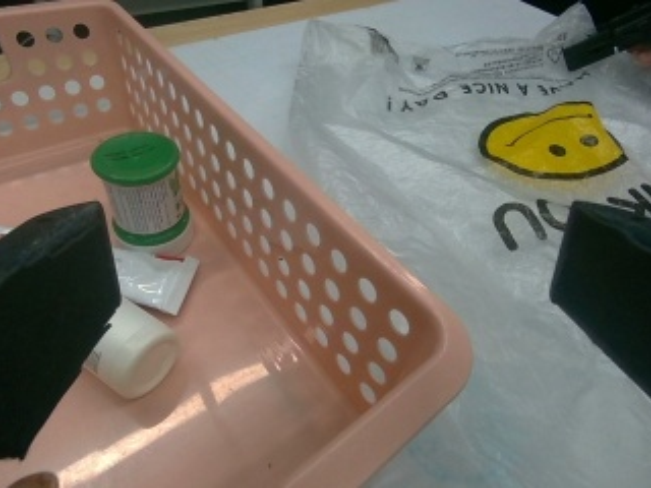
Does the green-capped jar at pixel (x=135, y=157) span less than 10 mm in width? Return JSON.
Answer: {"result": false}
To move the white tube at pixel (x=155, y=279) onto the spot where the green-capped jar at pixel (x=135, y=157) is, which way and how far in camera left/right, up/down and forward/back? [mm] Use signs: + is right and up and forward. Return JSON.
Answer: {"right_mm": -7, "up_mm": 57, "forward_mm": -6}
